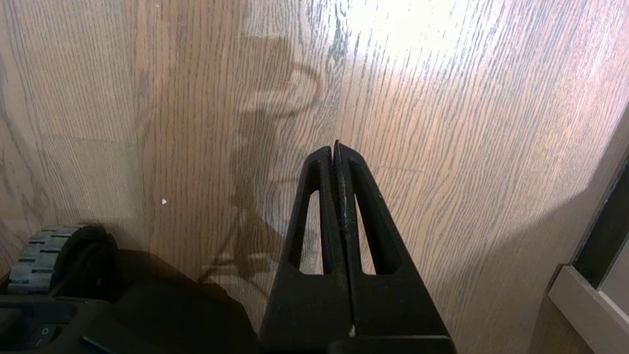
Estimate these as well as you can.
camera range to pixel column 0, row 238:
537 millimetres.
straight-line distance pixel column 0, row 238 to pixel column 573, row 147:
820 millimetres.
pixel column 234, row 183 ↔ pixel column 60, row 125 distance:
236 millimetres.
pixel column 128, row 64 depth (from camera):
433 millimetres.
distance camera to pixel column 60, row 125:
464 millimetres.
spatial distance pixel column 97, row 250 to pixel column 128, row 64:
251 millimetres.
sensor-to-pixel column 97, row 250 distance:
489 millimetres.
